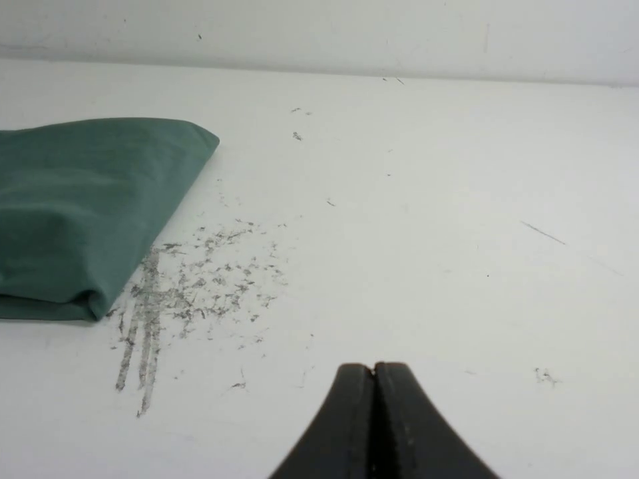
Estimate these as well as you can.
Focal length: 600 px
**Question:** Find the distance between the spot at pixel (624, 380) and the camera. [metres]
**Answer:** 0.327 metres

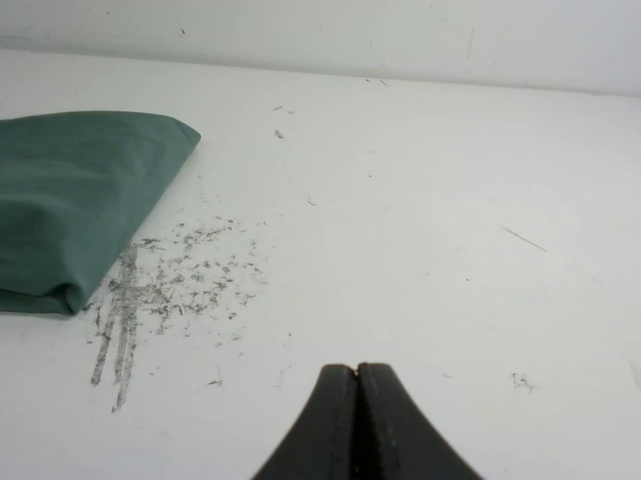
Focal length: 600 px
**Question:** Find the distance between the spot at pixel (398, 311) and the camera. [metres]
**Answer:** 0.378 metres

